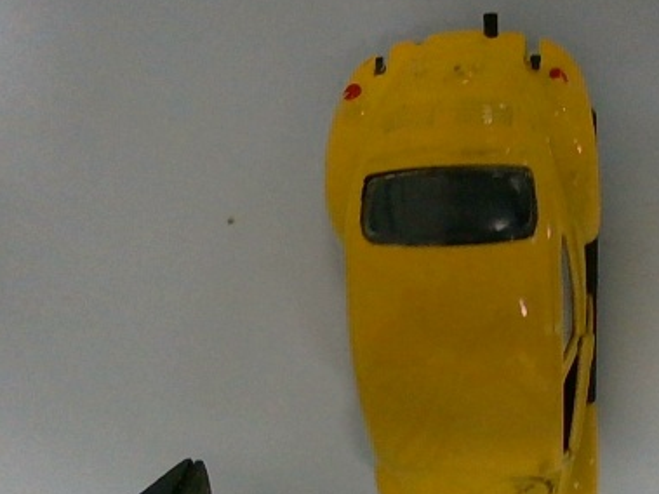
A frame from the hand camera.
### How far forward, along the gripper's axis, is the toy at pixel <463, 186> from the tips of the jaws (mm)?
17

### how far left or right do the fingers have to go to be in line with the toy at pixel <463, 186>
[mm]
left: 2

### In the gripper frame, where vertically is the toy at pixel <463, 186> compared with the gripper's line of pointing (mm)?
up: 37

